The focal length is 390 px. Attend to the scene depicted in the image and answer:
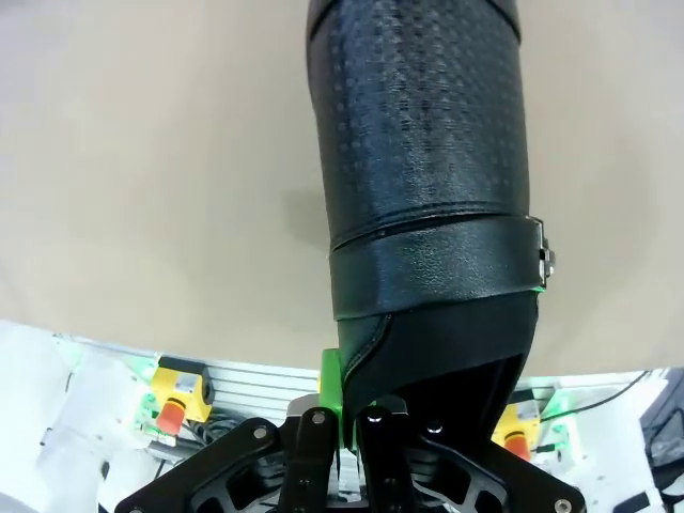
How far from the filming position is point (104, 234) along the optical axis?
9.30 inches

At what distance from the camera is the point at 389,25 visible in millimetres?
89

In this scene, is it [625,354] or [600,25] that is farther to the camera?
[625,354]

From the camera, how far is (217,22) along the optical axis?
15.5cm

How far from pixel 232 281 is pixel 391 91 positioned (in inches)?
7.37

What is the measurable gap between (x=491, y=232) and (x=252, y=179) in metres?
0.147

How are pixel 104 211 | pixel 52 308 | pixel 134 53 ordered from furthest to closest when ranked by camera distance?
1. pixel 52 308
2. pixel 104 211
3. pixel 134 53

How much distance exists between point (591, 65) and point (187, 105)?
0.686 feet

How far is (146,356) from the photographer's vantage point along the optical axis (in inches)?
21.27

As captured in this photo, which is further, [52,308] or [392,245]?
[52,308]

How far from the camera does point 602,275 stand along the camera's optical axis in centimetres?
22.0

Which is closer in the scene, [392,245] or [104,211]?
[392,245]

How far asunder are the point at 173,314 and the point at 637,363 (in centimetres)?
39.9

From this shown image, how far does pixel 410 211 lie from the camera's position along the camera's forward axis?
9.4 centimetres

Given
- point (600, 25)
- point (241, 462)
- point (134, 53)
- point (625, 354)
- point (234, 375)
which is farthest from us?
point (234, 375)

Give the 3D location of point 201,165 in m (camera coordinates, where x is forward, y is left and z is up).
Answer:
(0.201, 0.079, 0.054)

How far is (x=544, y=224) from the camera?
20.4 centimetres

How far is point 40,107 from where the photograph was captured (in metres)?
0.181

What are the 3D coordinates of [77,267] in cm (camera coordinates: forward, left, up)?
(25.8, 21.1, -0.4)

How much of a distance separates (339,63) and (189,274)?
19.4 cm

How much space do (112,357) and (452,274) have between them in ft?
2.010

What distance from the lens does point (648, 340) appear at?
0.830ft

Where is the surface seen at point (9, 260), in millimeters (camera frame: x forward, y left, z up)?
(264, 310, 3)
